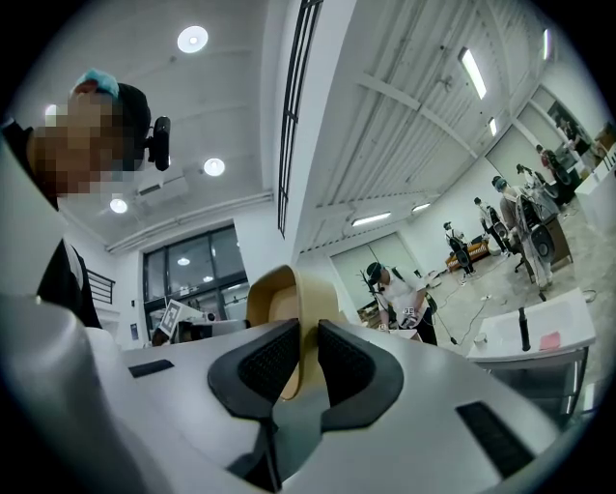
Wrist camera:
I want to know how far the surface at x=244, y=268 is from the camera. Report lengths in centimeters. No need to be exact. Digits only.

364

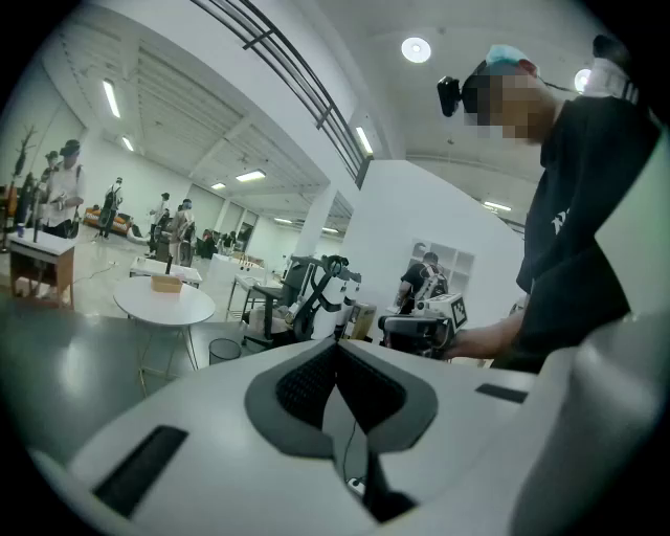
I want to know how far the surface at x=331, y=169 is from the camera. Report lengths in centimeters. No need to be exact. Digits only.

215

